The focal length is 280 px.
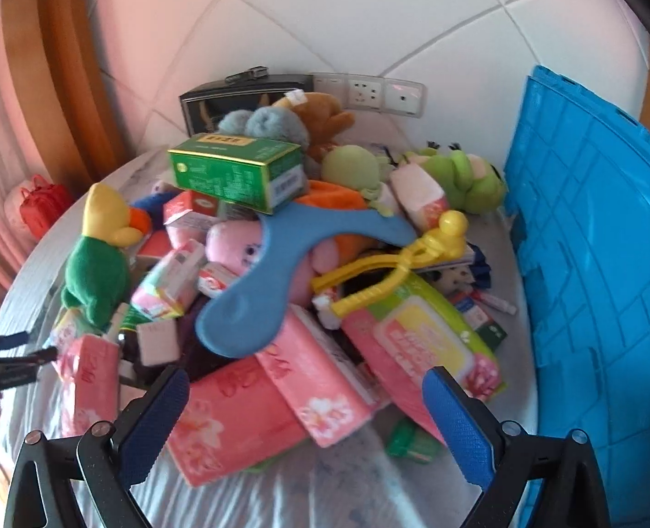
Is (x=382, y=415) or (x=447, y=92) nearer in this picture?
(x=382, y=415)

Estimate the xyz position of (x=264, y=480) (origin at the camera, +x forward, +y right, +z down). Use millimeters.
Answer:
(201, -53, 199)

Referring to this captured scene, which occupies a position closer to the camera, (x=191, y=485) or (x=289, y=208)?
(x=191, y=485)

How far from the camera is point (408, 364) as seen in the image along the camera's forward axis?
0.750 feet

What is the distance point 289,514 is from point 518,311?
365 millimetres

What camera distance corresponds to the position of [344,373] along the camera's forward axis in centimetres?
19.1

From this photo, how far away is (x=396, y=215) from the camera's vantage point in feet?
1.039

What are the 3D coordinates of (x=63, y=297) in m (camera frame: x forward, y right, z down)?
(0.278, -0.379, 0.039)

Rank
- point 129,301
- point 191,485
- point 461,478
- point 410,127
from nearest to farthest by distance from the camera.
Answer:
point 191,485 → point 461,478 → point 129,301 → point 410,127

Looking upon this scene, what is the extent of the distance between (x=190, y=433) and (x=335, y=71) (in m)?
0.669

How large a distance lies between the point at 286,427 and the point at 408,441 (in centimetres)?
10.6

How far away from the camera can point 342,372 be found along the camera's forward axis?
0.192 metres

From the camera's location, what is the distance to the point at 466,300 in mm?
293

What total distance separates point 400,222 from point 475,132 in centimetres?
43.9

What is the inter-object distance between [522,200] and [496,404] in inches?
9.99

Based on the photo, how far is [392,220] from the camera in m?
0.309

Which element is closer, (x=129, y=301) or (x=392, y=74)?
(x=129, y=301)

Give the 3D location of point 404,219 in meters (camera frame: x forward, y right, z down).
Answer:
(0.320, 0.093, -0.053)

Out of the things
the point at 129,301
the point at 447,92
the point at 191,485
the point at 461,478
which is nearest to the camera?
the point at 191,485

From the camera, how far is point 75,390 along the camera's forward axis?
0.556ft

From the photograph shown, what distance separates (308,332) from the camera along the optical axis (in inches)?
8.15

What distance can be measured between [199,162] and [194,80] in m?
0.515

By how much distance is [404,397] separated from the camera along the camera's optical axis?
0.703 feet
